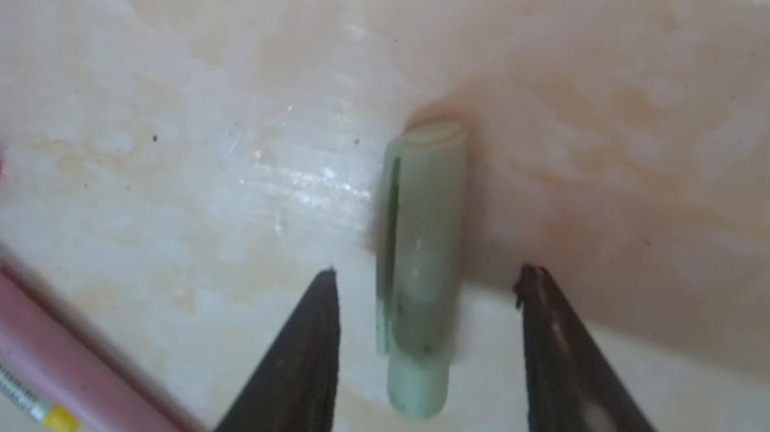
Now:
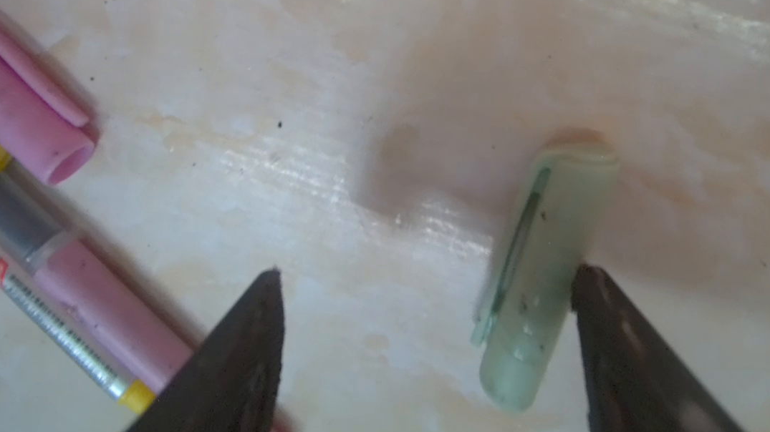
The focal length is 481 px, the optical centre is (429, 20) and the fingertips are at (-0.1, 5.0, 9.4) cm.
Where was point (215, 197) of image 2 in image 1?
[109, 216]
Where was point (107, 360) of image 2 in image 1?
[26, 385]
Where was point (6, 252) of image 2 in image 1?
out of view
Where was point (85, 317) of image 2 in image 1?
out of view
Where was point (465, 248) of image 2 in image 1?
[348, 249]
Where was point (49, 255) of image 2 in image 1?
out of view
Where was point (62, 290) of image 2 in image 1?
out of view
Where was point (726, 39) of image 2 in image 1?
[570, 1]
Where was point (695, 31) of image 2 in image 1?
out of view
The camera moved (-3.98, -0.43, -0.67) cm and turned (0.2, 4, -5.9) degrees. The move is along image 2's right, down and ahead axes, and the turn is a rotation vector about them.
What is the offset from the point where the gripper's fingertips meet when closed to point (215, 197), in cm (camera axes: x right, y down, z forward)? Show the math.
Match in image 1: (109, 216)
Lens distortion: small
Without the rotation = (109, 216) rotated by (-0.2, -4, 5.9) degrees = (38, 191)
Parallax in x = 38 - 215 = -177 px
Pixels from centre = 38 - 429 = -391 px
Depth = (focal length × move right - pixels from centre × move ahead) / parallax = (481 × (-3.98) - (-391) × (-0.67)) / (-177) = (-1914.38 - 261.97) / (-177) = -2176.35 / (-177) = 12.3 cm
Right of the camera ≈ -5.5 cm
Down from the camera ≈ 4.3 cm
From the fingertips = (right, down, depth) - fingertips = (-5.5, 4.3, 12.3) - (-0.1, 5.0, 9.4) = (-5.4, -0.7, 2.9) cm
Between the fingers? no
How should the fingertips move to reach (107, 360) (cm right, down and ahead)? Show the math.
Match in image 1: (26, 385)
Lens distortion: small
Without the rotation = (26, 385) rotated by (-0.2, -4, 5.9) degrees = (-75, 364)
Parallax in x = -75 - 107 = -182 px
Pixels from centre = -75 - 429 = -504 px
Depth = (focal length × move right - pixels from centre × move ahead) / parallax = (481 × (-3.98) - (-504) × (-0.67)) / (-182) = (-1914.38 - 337.68) / (-182) = -2252.06 / (-182) = 12.4 cm
Right of the camera ≈ -8.3 cm
Down from the camera ≈ 8.3 cm
From the fingertips = (right, down, depth) - fingertips = (-8.3, 8.3, 12.4) - (-0.1, 5.0, 9.4) = (-8.2, 3.3, 3.0) cm
Between the fingers? no
